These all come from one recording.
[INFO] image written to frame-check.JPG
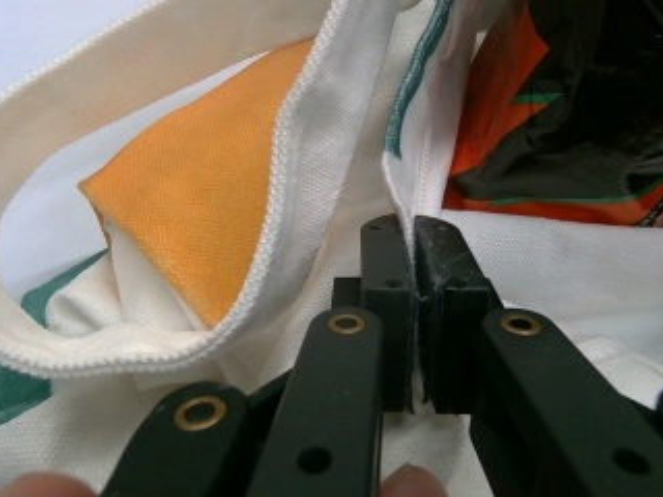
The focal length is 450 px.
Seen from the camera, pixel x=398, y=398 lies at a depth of 8 cm.
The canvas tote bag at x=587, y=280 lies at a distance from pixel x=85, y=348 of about 15 cm.
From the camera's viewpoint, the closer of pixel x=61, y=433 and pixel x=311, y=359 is pixel x=311, y=359.
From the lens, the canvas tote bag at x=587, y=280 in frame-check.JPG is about 15 cm away.
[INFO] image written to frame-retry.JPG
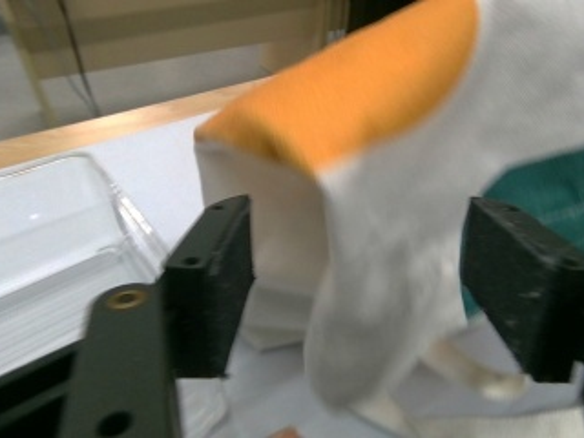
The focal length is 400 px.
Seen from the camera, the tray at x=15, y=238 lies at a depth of 30 cm.
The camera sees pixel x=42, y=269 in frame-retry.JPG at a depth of 28 cm.
